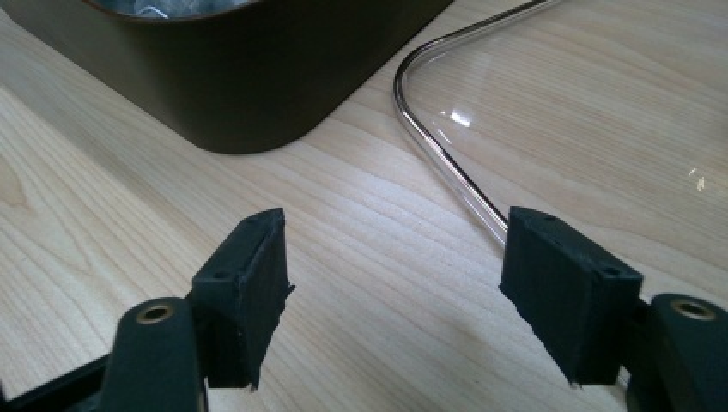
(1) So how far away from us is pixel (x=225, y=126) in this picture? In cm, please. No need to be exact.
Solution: 15
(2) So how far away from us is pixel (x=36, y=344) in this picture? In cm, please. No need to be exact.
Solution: 13
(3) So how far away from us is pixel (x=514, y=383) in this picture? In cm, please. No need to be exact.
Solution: 11
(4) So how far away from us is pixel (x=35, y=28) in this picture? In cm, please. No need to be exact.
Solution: 20
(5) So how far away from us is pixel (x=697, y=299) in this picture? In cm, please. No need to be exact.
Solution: 6
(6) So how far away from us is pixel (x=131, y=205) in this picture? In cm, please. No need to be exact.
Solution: 15
